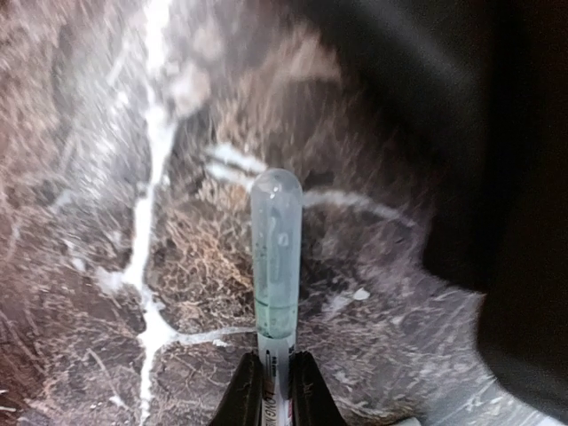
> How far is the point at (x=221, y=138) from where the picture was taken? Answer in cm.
8 cm.
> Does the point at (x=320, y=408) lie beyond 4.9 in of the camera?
No.
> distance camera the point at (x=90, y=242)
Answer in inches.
3 in.
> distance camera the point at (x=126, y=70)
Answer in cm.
7 cm.
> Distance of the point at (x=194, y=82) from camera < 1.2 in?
No.
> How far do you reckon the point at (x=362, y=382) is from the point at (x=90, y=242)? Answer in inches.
5 in.
